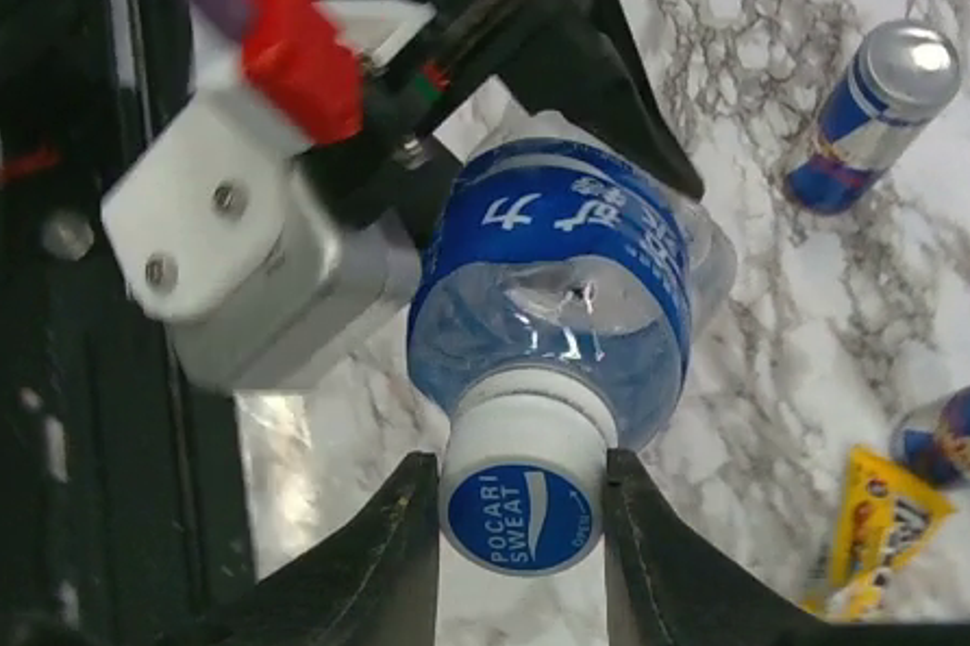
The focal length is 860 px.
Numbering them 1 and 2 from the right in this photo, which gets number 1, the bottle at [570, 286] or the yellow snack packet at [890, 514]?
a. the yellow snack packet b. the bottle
a
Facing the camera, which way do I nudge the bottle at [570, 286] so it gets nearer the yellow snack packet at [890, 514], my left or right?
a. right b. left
b
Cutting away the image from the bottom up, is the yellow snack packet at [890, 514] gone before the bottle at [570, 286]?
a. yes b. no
a
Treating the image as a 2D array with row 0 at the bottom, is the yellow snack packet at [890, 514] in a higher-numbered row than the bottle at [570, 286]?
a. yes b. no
b
